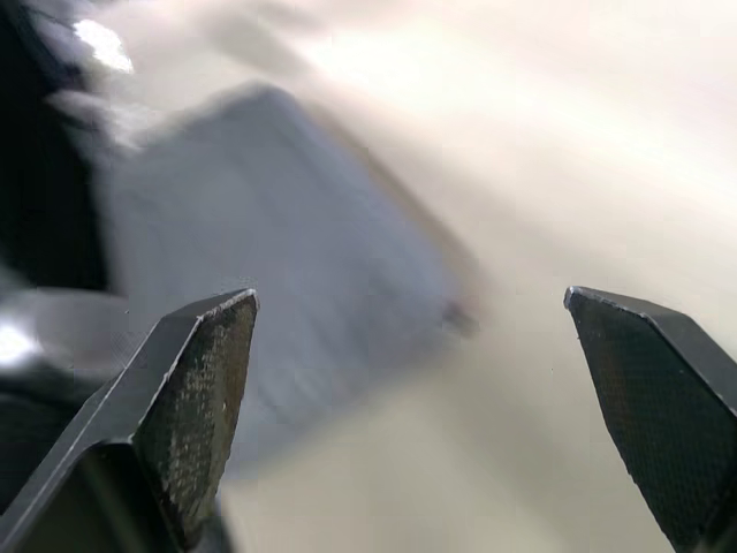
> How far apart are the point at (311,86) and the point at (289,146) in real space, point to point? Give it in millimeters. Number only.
85
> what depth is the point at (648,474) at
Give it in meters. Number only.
0.072
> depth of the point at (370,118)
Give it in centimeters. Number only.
28.5
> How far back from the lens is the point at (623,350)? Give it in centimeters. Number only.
7.8
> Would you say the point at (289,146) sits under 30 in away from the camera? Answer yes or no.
Yes.
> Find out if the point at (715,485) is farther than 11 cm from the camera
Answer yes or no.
No.
